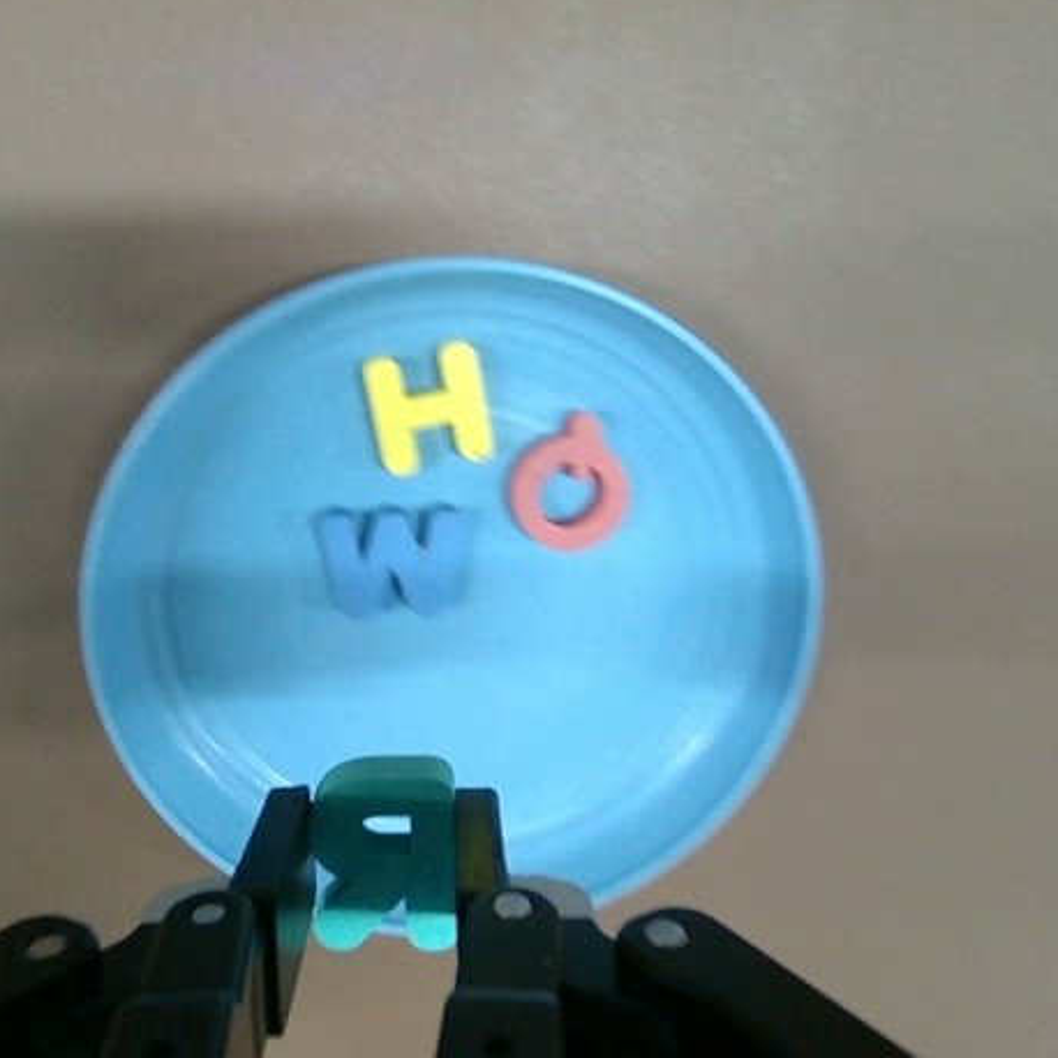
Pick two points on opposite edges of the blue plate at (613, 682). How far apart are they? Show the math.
Physical size ≈ 19.3 cm
Edge pixels: (89, 540), (821, 603)
Size in the image = √((821 − 89)² + (603 − 540)²) = 735 px
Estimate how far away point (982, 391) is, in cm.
25.3
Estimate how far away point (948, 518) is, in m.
0.264
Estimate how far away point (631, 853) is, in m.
0.267
